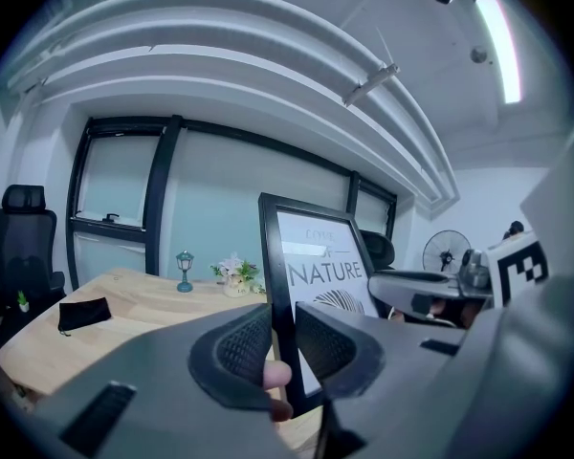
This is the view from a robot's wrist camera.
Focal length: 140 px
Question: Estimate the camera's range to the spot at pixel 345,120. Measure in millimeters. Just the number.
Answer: 928

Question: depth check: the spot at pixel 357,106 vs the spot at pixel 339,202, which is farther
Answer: spot at pixel 339,202

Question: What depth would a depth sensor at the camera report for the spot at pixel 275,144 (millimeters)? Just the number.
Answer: 1076

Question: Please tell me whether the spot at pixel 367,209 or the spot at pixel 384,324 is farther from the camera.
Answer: spot at pixel 367,209

